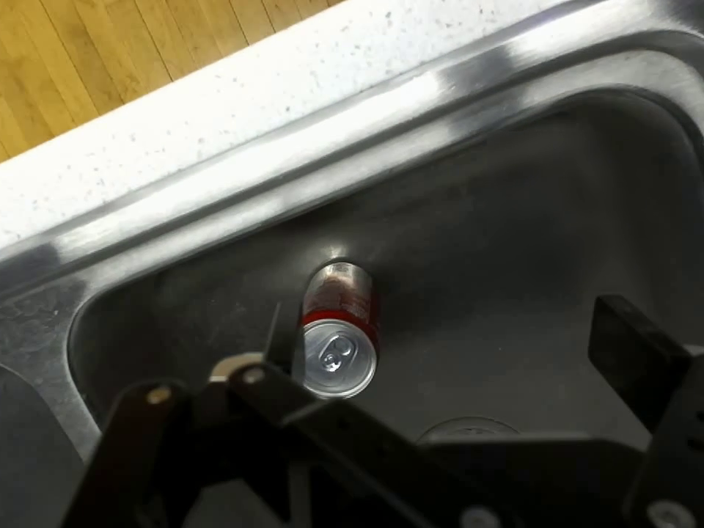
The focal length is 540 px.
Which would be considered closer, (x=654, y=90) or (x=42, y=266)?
(x=654, y=90)

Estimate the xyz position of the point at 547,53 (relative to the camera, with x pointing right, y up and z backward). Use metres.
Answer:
(0.087, 0.093, -0.240)

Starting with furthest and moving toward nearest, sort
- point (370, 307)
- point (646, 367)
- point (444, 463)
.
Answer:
point (370, 307), point (646, 367), point (444, 463)

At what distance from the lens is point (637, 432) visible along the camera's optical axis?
0.44 meters

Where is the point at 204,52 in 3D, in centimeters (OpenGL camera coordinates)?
(-30.9, 44.5, -112.8)

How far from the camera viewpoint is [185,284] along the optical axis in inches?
16.61

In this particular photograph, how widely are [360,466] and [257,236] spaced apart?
1.111ft

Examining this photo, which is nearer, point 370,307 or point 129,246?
point 129,246

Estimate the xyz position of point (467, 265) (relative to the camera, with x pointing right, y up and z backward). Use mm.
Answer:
(87, -1, -408)

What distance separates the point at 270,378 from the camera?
0.376 ft

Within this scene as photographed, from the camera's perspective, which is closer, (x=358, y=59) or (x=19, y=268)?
(x=358, y=59)

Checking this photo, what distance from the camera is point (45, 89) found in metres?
1.19

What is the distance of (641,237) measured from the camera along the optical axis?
358 millimetres

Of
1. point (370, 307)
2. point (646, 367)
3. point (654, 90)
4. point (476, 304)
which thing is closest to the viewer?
point (646, 367)

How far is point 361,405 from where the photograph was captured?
0.46 meters

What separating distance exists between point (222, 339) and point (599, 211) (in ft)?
0.99

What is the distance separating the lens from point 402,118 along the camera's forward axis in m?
0.25

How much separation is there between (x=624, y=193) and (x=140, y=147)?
0.30m

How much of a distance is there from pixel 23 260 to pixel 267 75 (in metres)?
0.16

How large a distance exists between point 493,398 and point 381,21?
0.31 metres

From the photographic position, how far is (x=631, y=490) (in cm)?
7.6

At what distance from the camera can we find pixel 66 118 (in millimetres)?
1202

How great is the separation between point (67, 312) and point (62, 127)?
3.609ft
